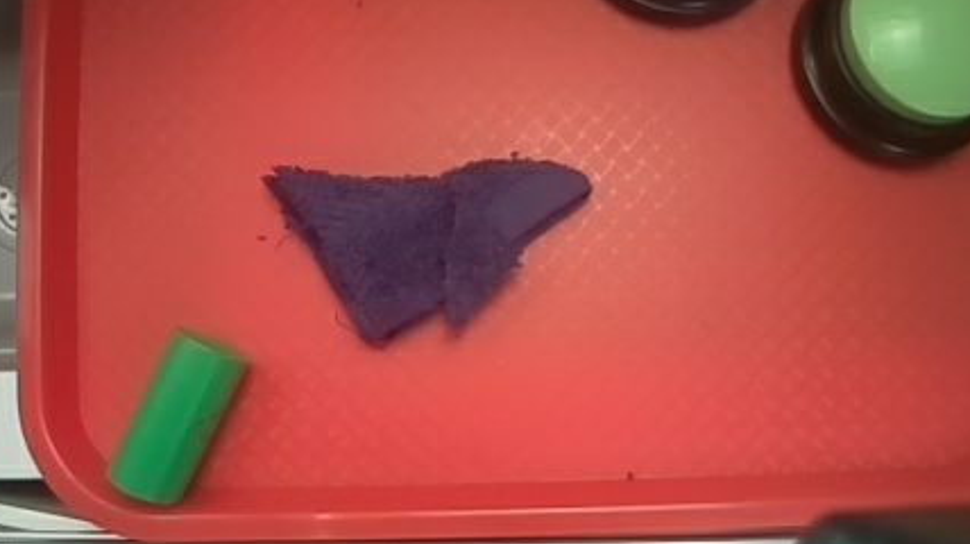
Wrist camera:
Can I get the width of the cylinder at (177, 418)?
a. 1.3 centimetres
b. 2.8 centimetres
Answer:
b
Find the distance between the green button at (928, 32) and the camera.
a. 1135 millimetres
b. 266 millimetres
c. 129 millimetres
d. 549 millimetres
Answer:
b
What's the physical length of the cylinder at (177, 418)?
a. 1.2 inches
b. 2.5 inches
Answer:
b
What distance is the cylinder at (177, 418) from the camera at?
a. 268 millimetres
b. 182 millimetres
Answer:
a
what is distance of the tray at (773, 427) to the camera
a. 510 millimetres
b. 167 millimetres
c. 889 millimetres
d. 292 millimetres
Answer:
d
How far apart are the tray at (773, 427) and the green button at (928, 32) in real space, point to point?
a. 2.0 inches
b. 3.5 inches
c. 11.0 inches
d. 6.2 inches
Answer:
d
